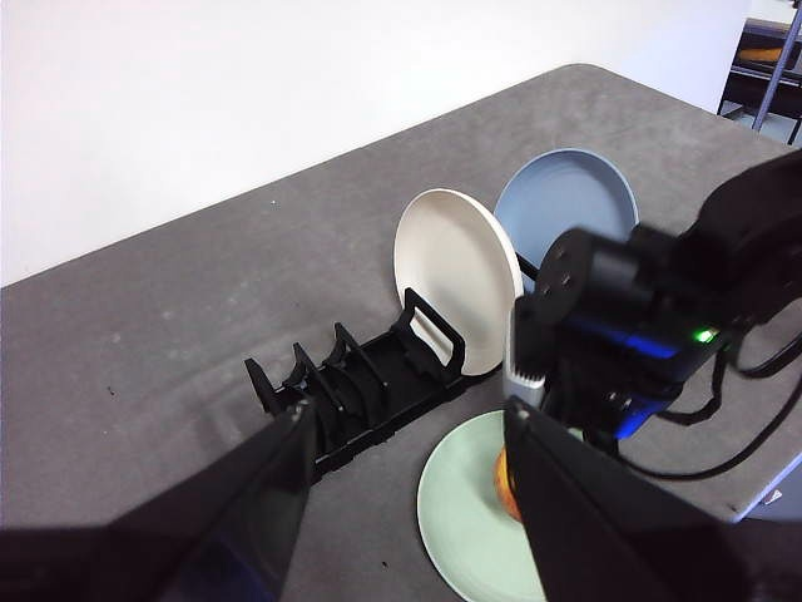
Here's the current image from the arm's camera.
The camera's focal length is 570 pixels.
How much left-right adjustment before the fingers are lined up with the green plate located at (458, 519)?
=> 42 millimeters to the right
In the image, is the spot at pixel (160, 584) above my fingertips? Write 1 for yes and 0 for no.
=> 0
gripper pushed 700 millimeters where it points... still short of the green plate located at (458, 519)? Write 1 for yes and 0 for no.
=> 0
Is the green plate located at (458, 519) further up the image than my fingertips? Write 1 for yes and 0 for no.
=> 0
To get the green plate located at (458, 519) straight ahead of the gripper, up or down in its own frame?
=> down
